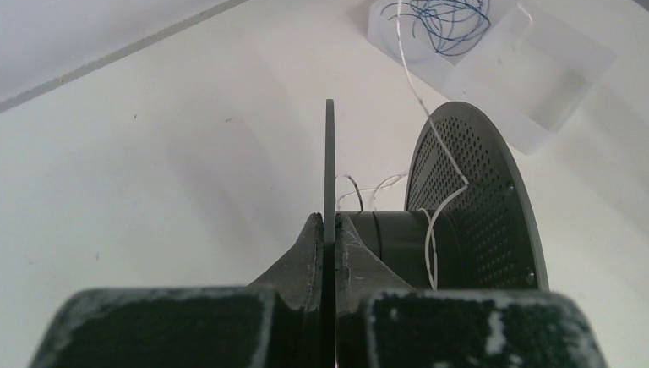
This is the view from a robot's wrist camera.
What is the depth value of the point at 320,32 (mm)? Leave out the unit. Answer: 542
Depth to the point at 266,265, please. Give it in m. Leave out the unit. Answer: 0.413
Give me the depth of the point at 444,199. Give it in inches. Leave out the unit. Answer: 7.3
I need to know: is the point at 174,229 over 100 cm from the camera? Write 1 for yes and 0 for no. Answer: 0
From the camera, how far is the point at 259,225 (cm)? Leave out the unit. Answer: 43.1
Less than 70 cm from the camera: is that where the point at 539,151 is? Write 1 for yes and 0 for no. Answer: 1
